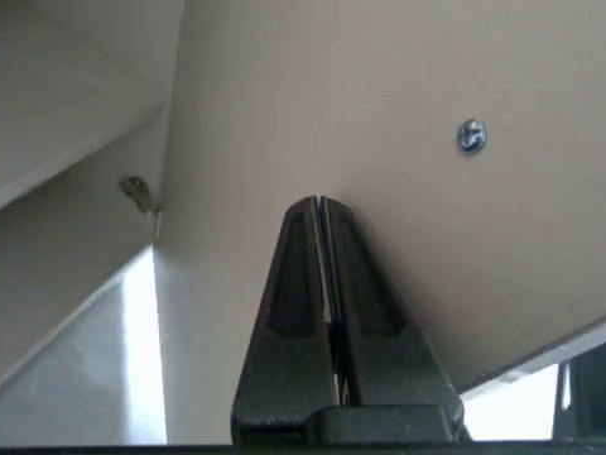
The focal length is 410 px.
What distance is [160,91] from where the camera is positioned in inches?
16.47

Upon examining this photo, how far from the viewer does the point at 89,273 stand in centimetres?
55.0

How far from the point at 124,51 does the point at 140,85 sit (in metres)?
0.036

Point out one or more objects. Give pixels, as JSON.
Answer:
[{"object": "screw", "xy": [470, 134]}]

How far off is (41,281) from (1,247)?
0.230ft

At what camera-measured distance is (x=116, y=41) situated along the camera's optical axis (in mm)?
401

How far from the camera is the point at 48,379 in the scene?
0.583 meters

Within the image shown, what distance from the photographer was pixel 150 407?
0.638 metres

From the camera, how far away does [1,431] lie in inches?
20.91

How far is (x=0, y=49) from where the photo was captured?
14.79 inches

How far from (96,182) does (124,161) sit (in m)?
0.094

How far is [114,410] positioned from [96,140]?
0.445 meters

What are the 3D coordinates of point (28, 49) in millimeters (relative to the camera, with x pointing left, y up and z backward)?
(268, 173, -388)

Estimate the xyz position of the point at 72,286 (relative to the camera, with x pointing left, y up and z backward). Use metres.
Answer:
(0.307, -0.078, -0.532)

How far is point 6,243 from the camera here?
1.729 ft
